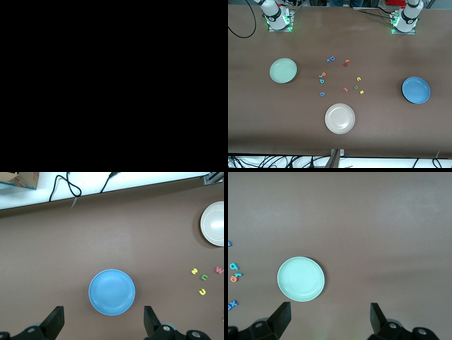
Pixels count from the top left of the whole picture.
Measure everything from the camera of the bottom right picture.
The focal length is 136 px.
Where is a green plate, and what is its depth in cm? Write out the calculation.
Pixel: (301, 278)
Endpoints: (277, 279), (324, 279)
Apparent size = 324 - 277 = 47 px
Actual size ≈ 19.9 cm
Depth = focal length * actual size / apparent size = 136 * 19.9 / 47 = 57.6 cm
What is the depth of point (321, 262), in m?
0.582
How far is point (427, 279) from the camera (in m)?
0.608
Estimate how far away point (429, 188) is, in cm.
53.7
